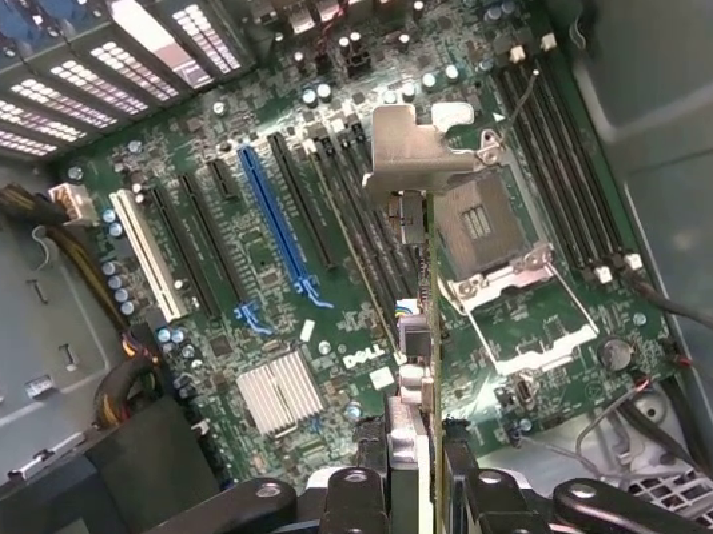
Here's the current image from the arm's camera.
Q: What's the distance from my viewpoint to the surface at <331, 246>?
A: ~33.5 cm
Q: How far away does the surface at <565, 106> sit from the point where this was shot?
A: ~32.3 cm
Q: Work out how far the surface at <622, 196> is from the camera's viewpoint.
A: ~32.4 cm
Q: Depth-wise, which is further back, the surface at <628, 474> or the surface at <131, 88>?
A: the surface at <628, 474>
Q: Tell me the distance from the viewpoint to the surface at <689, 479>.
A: ~32.3 cm
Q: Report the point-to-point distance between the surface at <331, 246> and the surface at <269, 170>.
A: ~6.2 cm
